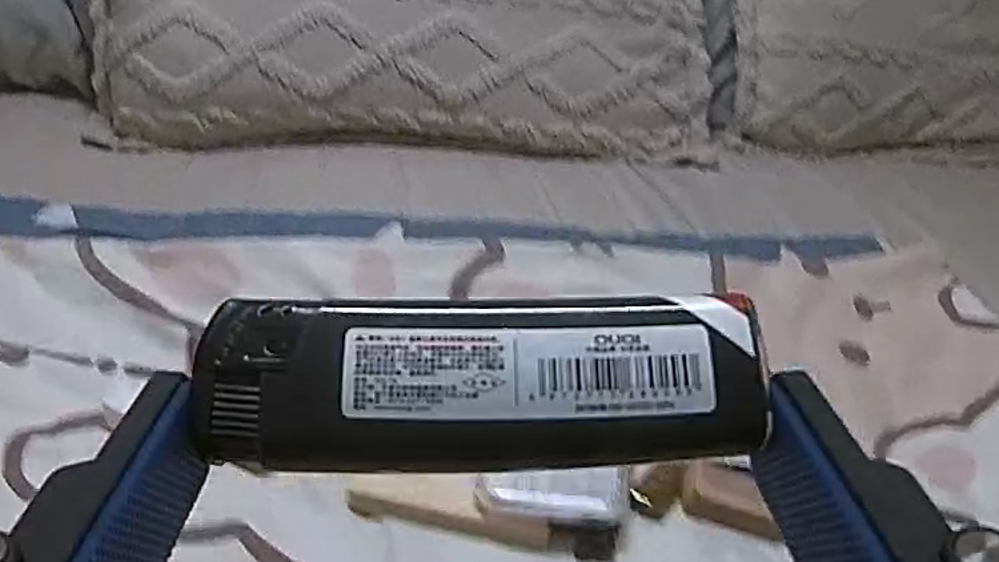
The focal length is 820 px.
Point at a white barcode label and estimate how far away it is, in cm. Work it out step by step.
Position in the image: (654, 368)
Edge pixels: (342, 374), (710, 370)
Size in pixels = sqrt((710 - 342)^2 + (374 - 370)^2) = 368 px
Physical size: about 4.9 cm
Distance from the camera = focal length * physical size / size in pixels = 820 * 4.9 / 368 = 10.9 cm
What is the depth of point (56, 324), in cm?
46.2
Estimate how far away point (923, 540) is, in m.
0.069
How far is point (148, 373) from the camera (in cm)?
44.4
